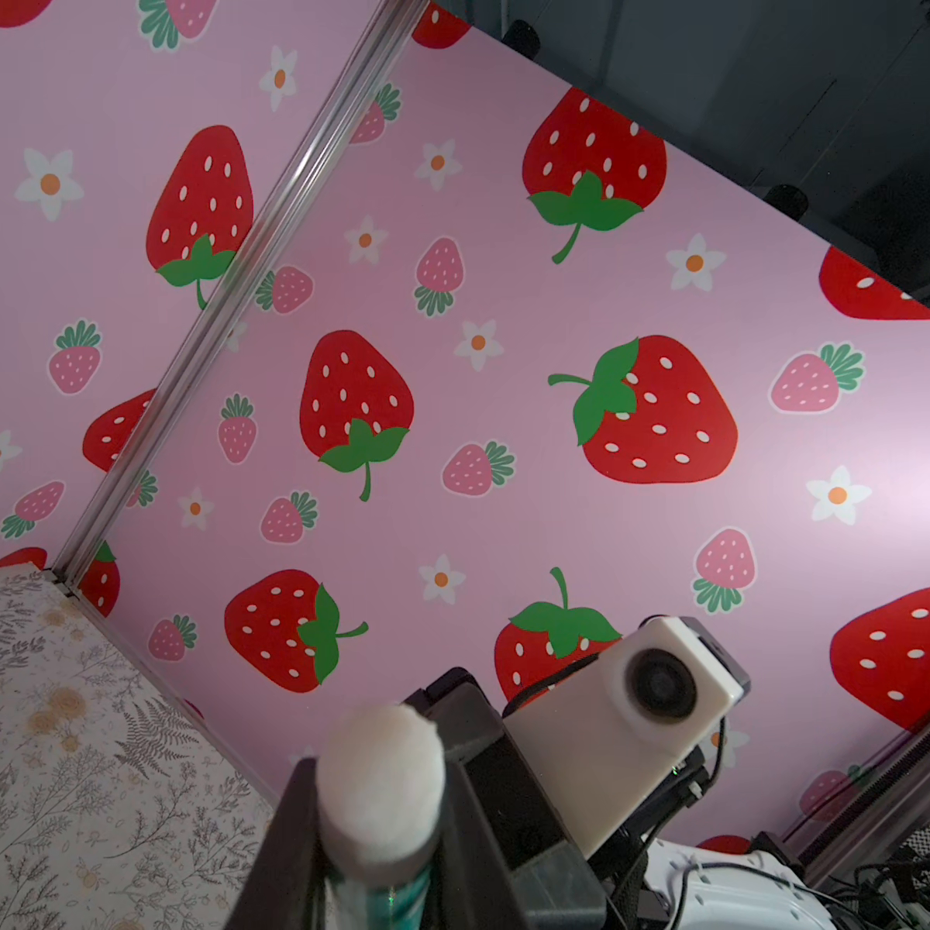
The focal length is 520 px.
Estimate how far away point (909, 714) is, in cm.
57.0
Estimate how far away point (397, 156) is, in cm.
69.1
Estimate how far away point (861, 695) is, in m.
0.578
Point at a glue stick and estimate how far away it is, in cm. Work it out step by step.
Location: (397, 838)
Edge pixels: (319, 817), (439, 817)
Size in pixels = 439 - 319 = 120 px
Physical size ~ 1.7 cm
Distance = focal length * physical size / size in pixels = 520 * 1.7 / 120 = 7.4 cm
